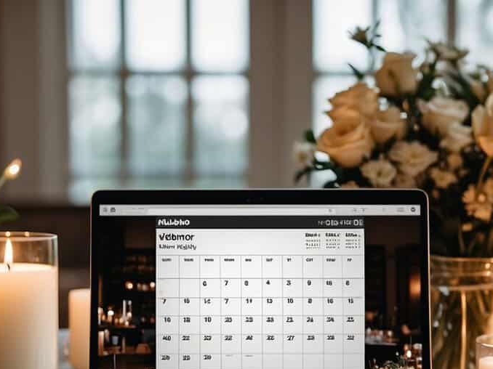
Prompt: How distant is the laptop located at (x=259, y=346) from the white flower bouquet located at (x=459, y=173)? [meters] A rough figure will do.
Response: 0.3 m

Prompt: what depth is the glass candle holder located at (x=11, y=306) at
[meters] A rough figure will do.
Response: 1.3 m

